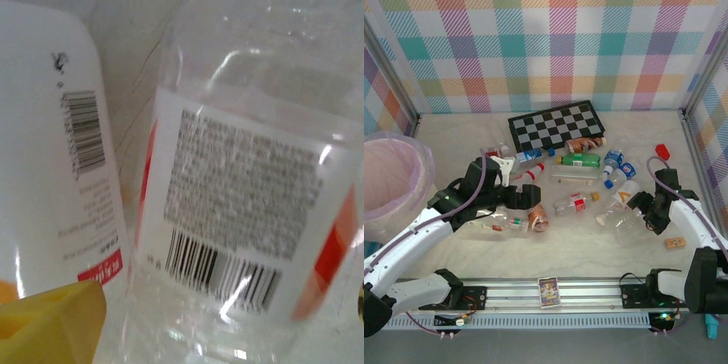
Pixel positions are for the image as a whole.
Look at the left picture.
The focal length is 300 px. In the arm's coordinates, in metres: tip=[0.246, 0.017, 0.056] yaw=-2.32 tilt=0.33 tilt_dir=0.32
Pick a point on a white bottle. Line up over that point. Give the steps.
White bottle: at (56, 151)
Going straight down, the gripper lands at: (259, 232)
Error right in the image: about -0.056 m
Error up in the image: about 0.043 m
Image right, in the arm's axes = (cos(yaw), sin(yaw)) = (cos(-2.32), sin(-2.32)) = (-0.681, -0.732)
Image up, in the arm's axes = (-sin(yaw), cos(yaw)) = (0.732, -0.681)
Move = error right * image right + error up * image up = -0.056 * (-0.681, -0.732) + 0.043 * (0.732, -0.681) = (0.070, 0.012) m
New position = tip + move = (0.246, 0.017) + (0.070, 0.012) = (0.316, 0.029) m
Length of the move = sqrt(0.070^2 + 0.012^2) = 0.071 m
Lined up before the move (within 0.02 m)? 0.071 >= 0.02, so no
